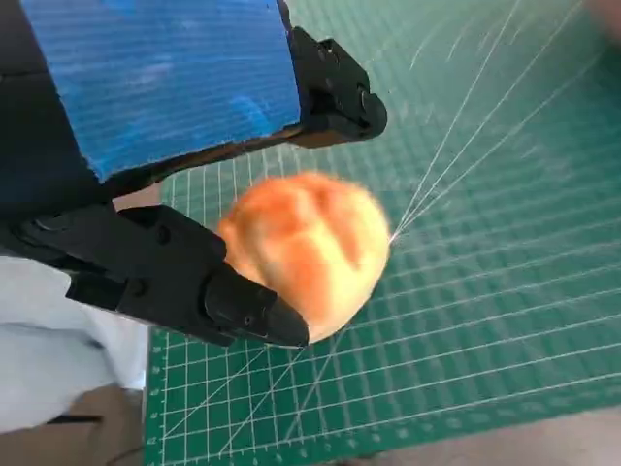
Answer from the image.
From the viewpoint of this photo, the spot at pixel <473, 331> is 15.3 cm away.
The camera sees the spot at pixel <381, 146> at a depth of 21.4 cm.
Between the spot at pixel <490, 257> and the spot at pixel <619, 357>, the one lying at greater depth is the spot at pixel <490, 257>.
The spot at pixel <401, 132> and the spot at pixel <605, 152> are 9.9 cm apart.
